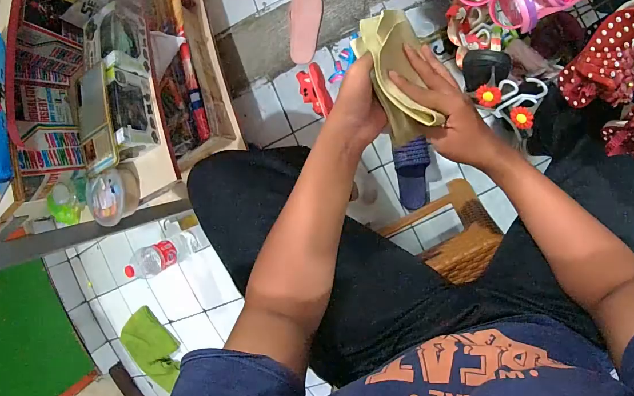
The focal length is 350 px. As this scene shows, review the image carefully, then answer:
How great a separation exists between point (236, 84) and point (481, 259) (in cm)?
86.9

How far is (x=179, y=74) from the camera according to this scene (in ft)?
2.275

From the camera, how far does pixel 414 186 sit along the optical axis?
0.962 metres

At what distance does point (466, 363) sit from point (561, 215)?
203 millimetres

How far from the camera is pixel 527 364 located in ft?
0.843

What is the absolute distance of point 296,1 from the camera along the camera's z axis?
34.73 inches

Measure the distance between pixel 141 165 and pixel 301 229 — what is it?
12.93 inches

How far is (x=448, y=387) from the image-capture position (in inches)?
10.25

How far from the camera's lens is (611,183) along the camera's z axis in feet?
1.094

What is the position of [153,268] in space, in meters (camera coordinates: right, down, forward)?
(-0.508, 0.223, 0.977)

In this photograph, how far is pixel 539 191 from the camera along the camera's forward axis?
1.146ft

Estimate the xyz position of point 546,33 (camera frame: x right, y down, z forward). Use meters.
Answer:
(0.425, -0.311, 0.508)

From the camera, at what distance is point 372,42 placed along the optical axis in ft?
1.256

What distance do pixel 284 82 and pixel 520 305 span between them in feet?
2.791

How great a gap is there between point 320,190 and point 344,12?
0.738 metres

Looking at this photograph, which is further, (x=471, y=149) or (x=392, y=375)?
(x=471, y=149)

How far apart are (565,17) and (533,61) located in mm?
119

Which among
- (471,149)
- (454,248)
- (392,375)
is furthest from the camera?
(454,248)

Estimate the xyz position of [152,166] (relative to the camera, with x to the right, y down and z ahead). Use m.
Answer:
(-0.279, -0.042, 0.542)

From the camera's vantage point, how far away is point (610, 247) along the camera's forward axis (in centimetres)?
28.7

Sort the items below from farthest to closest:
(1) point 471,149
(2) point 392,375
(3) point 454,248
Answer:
(3) point 454,248, (1) point 471,149, (2) point 392,375
